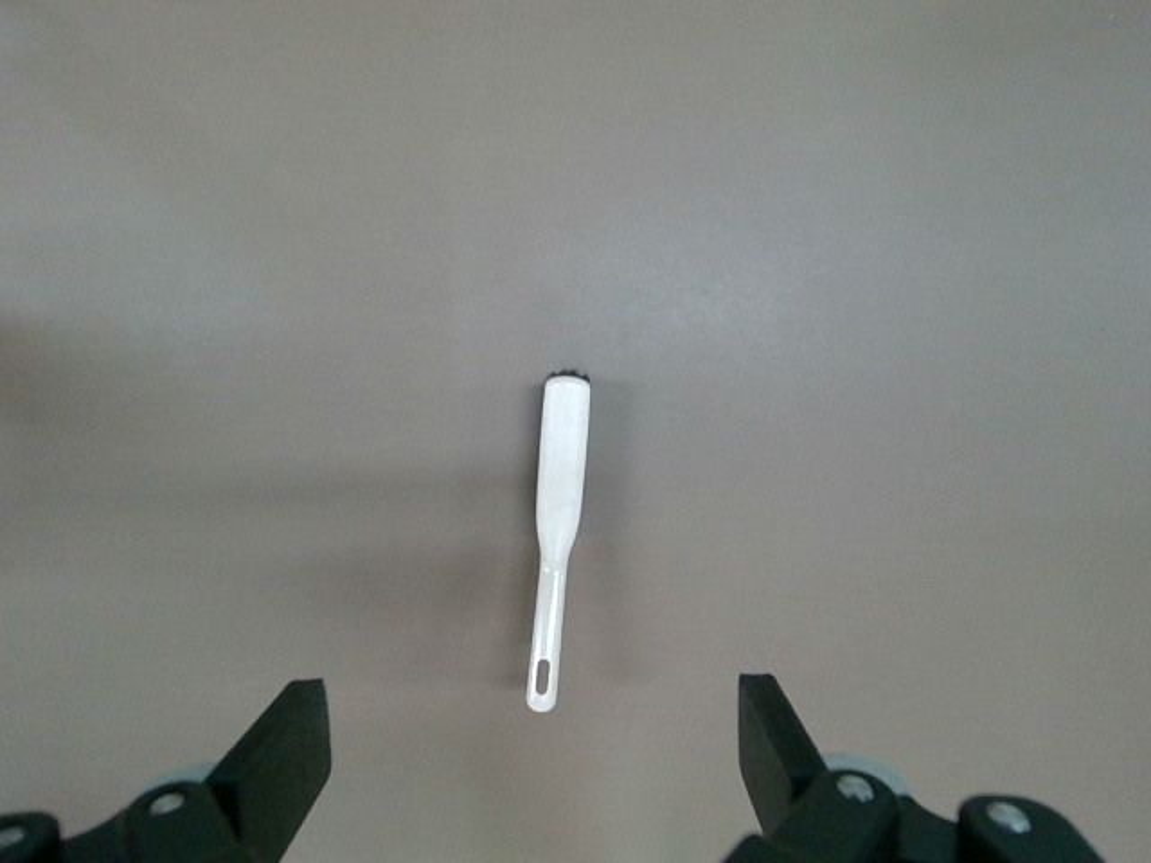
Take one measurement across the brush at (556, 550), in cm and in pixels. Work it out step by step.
Actual span ≈ 27.7 cm
Endpoints: (545, 713), (568, 374)
Span in pixels = √((568 - 545)² + (713 - 374)²) = 340 px
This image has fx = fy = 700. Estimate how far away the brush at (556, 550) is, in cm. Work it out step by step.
Distance from the camera = focal length × actual span / span in pixels = 700 × 27.7 / 340 = 57.0 cm
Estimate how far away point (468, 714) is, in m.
0.653
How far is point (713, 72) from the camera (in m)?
0.600
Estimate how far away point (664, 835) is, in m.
0.664
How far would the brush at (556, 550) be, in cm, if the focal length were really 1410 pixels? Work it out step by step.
Distance from the camera = focal length × actual span / span in pixels = 1410 × 27.7 / 340 = 114.9 cm
